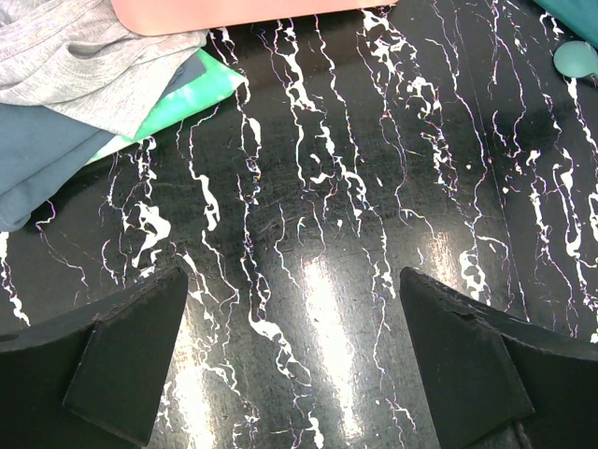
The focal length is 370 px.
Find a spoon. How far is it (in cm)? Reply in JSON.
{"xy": [576, 56], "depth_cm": 41.5}
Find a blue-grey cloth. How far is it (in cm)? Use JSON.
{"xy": [47, 145], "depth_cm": 28.5}
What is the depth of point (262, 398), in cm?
33.1
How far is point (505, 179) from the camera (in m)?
0.392
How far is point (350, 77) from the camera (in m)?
0.373
